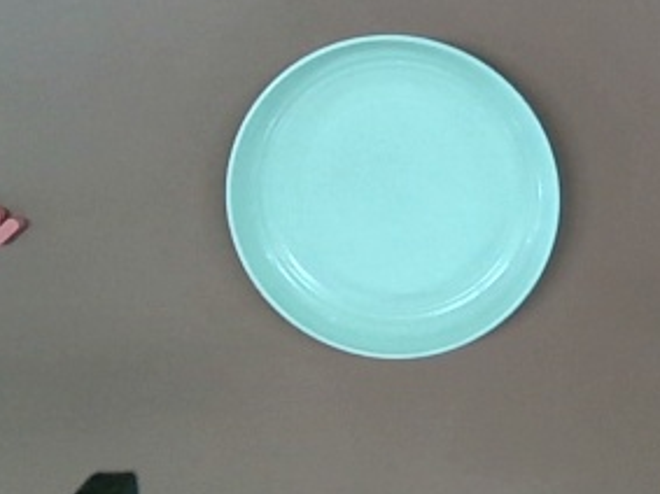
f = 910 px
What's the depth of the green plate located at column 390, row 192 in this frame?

approx. 0.558 meters

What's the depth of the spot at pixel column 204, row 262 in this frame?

approx. 0.599 meters

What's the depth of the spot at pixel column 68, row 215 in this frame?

approx. 0.607 meters

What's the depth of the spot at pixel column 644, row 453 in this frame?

approx. 0.581 meters

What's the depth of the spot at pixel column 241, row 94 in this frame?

approx. 0.562 meters

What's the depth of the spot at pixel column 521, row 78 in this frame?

approx. 0.526 meters

